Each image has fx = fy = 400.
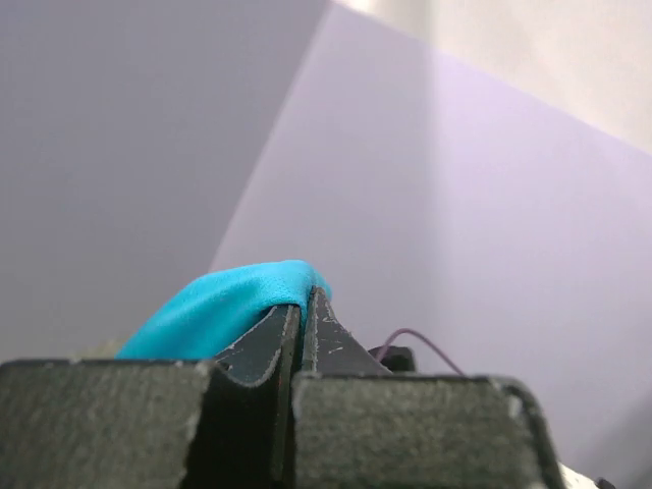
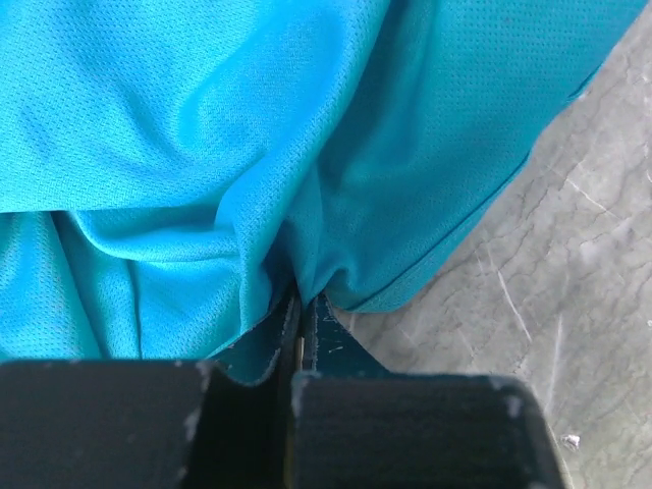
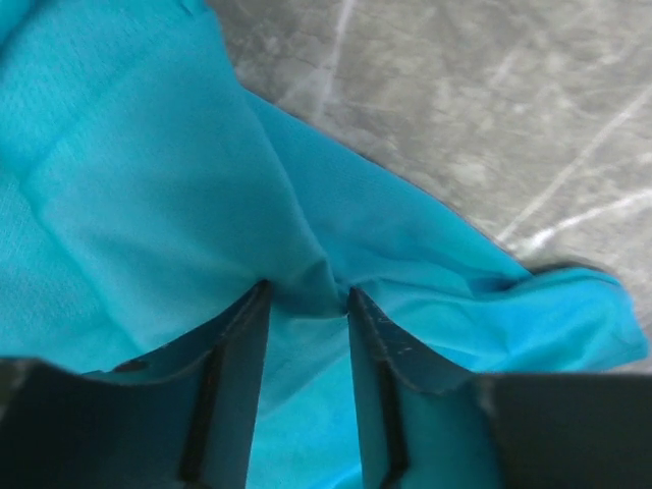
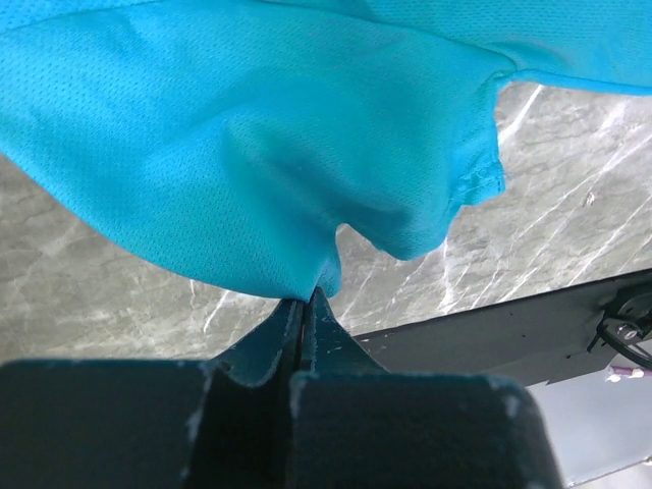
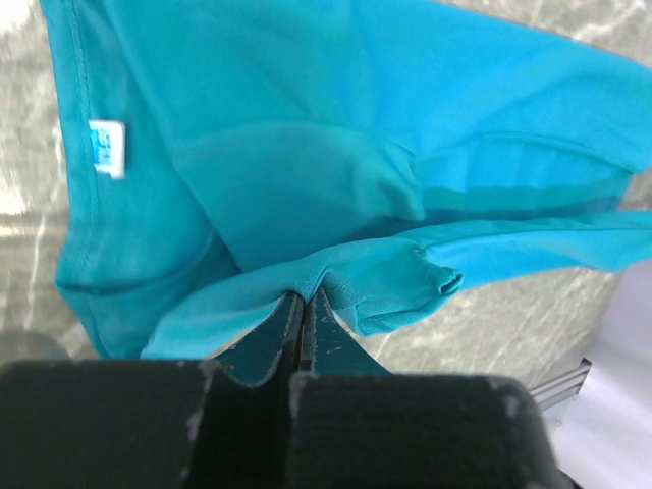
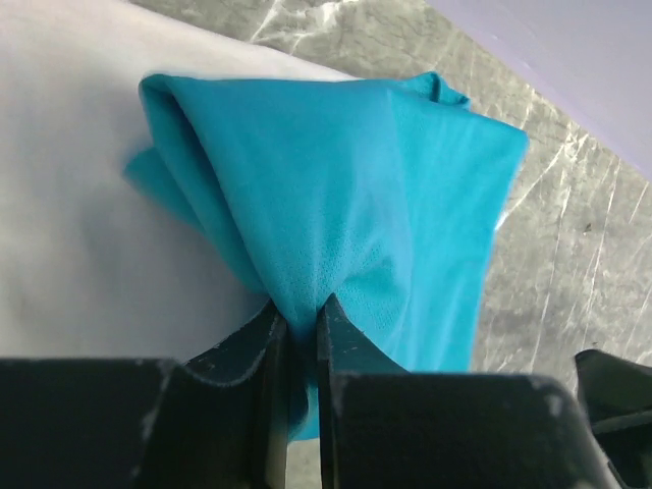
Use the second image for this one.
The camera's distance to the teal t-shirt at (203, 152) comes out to 12 centimetres.
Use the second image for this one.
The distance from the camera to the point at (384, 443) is 3 centimetres.
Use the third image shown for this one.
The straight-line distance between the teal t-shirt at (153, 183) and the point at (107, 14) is 4 centimetres.
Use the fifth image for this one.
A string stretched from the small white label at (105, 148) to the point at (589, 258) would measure 44 centimetres.
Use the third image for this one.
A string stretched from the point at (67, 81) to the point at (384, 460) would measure 11 centimetres.
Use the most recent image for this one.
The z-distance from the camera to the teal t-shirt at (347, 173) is 15 centimetres.
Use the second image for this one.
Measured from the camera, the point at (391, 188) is 13 centimetres away.
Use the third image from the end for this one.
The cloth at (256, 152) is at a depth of 13 centimetres.
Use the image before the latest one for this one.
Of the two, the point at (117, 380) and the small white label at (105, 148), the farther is the small white label at (105, 148).
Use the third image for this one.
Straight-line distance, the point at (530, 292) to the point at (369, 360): 16 centimetres.
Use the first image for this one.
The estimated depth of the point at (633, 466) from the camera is 73 centimetres.
